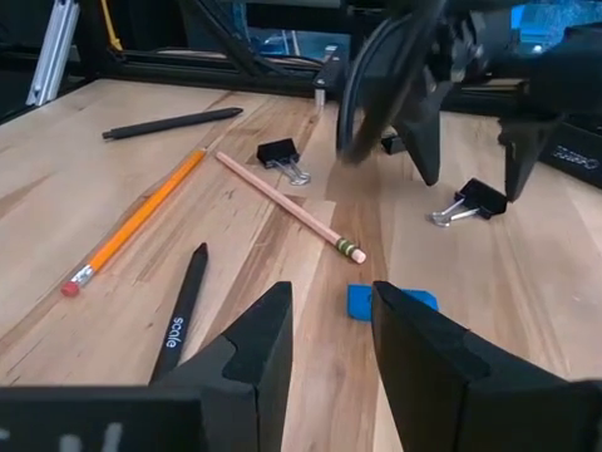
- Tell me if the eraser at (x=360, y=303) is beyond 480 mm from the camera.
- no
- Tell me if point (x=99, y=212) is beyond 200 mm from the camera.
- yes
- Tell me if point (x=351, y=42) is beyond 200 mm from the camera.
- yes
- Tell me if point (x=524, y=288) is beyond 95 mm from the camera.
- yes
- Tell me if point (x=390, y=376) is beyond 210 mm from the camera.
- no
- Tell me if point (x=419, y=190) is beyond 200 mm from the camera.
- yes
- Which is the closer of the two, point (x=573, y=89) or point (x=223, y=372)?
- point (x=223, y=372)
